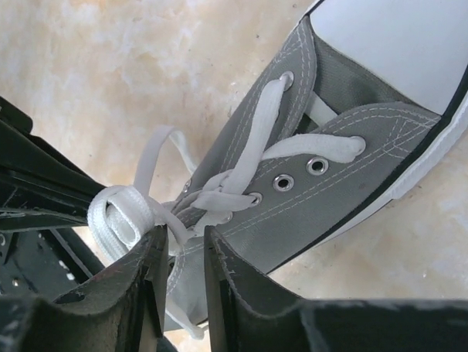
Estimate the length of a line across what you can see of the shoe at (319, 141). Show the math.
Real size ~ 8.5 cm
Opposite edges: (263, 72), (376, 210)
Size in pixels = sqrt((376 - 263)**2 + (210 - 72)**2) = 178 px
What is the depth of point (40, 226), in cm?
16.4
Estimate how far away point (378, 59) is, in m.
0.130
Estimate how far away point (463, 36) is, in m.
0.120
